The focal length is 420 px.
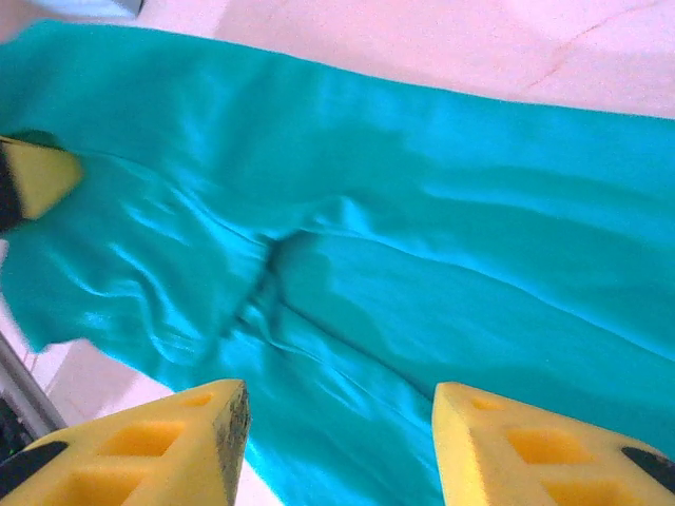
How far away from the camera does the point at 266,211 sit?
212 millimetres

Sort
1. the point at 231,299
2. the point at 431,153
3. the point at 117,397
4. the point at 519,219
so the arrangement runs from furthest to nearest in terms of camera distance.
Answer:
the point at 117,397, the point at 231,299, the point at 431,153, the point at 519,219

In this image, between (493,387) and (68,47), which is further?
(68,47)

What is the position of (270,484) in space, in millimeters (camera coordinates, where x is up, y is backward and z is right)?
(-120, -213, -34)

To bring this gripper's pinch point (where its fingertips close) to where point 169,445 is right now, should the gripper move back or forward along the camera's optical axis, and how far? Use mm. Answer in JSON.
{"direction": "back", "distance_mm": 22}

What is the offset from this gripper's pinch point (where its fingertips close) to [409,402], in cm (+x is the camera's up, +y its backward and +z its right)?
(-3.5, -9.6, 3.3)

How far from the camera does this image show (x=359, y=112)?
0.213m

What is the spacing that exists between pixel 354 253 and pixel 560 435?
5.98 inches

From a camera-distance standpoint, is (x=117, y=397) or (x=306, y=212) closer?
(x=306, y=212)

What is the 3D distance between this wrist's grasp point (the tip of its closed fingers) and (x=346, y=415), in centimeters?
11.8

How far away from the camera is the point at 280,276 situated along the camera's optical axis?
228mm

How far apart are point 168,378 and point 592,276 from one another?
0.750 ft

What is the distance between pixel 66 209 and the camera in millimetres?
226

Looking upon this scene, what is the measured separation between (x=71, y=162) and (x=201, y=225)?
0.252 feet

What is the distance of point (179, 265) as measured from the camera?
227 millimetres

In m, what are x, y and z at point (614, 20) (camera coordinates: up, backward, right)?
(0.095, -0.168, 0.114)

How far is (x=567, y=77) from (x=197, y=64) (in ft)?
0.573

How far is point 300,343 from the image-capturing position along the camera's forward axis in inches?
8.60

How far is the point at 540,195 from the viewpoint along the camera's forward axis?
0.173 meters

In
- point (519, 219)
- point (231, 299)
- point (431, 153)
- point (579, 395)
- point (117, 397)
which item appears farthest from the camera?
point (117, 397)

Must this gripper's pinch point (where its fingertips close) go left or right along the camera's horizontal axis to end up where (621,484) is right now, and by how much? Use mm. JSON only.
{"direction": "right", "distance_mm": 38}

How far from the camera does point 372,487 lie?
190mm

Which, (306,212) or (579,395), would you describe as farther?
(306,212)

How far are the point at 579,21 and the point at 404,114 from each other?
0.082 metres

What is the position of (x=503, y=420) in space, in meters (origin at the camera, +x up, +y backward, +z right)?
(-0.029, -0.073, 0.030)

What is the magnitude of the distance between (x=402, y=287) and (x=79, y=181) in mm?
184

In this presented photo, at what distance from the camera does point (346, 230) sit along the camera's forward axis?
0.210 meters
